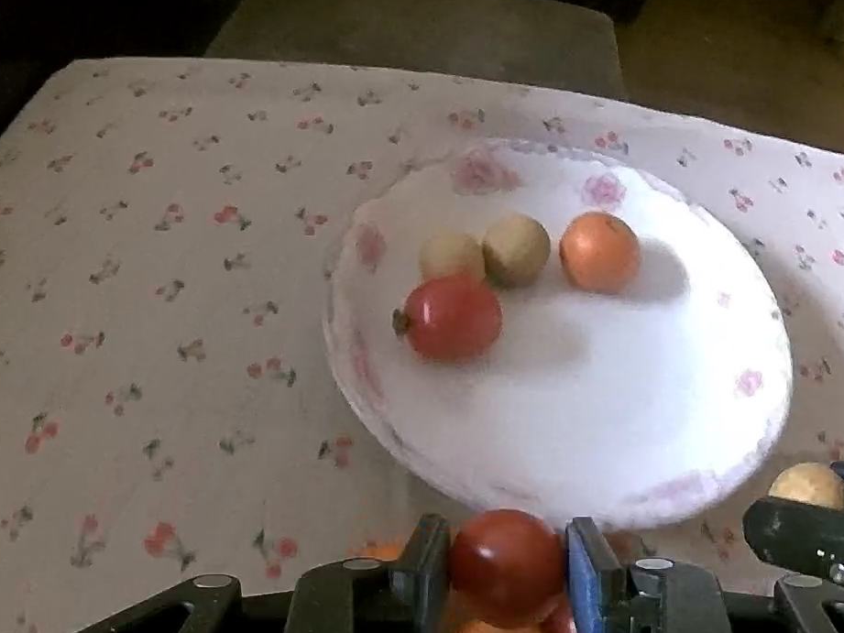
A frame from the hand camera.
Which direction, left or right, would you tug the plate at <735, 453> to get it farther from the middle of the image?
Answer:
right
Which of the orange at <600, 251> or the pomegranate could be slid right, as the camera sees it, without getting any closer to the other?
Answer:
the orange
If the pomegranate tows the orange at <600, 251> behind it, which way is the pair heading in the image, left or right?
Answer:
left
